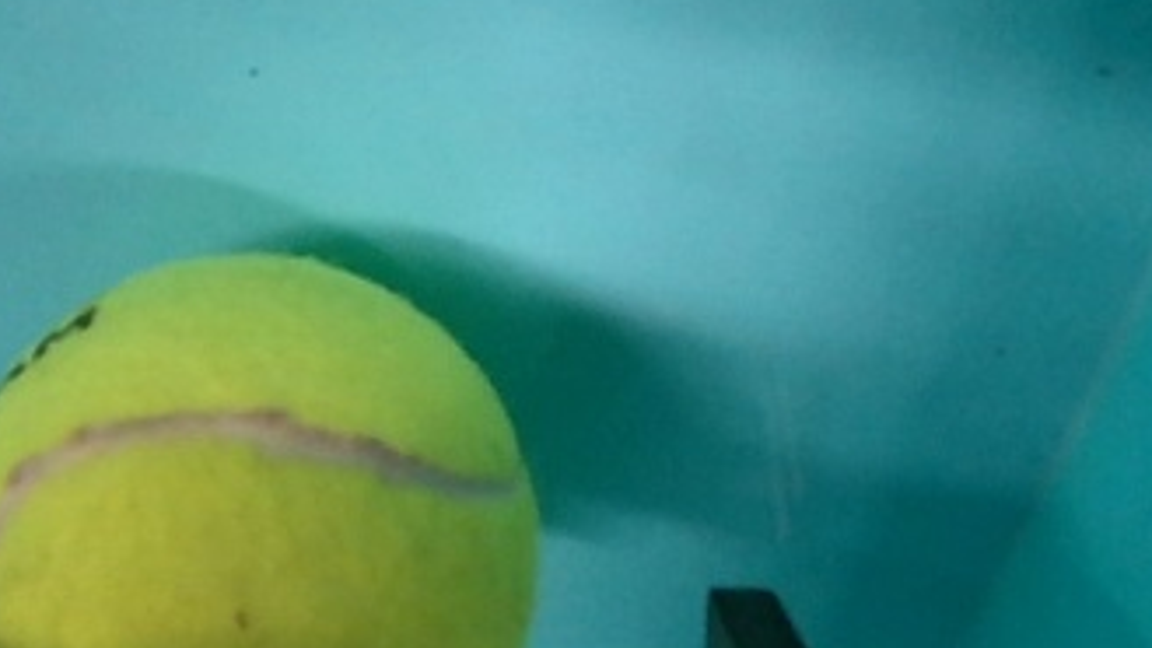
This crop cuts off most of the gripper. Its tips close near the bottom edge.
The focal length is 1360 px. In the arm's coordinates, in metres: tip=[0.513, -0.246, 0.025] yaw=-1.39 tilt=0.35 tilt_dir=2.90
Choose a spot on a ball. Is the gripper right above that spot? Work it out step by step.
Ball: at (232, 611)
Spot straight below the gripper: (318, 617)
Gap right in the picture ≈ -0.003 m
Gap up in the picture ≈ 0.026 m
Picture right, in the arm's axes = (cos(yaw), sin(yaw)) = (cos(-1.39), sin(-1.39)) = (0.180, -0.984)
Picture up, in the arm's axes = (-sin(yaw), cos(yaw)) = (0.984, 0.180)
Move = gap right * picture right + gap up * picture up = -0.003 * (0.180, -0.984) + 0.026 * (0.984, 0.180) = (0.025, 0.008) m
Goal = tip + move = (0.513, -0.246) + (0.025, 0.008) = (0.538, -0.238) m
Length of the move = sqrt(0.025^2 + 0.008^2) = 0.026 m
Lined up (within 0.02 m)? 0.026 >= 0.02, so no
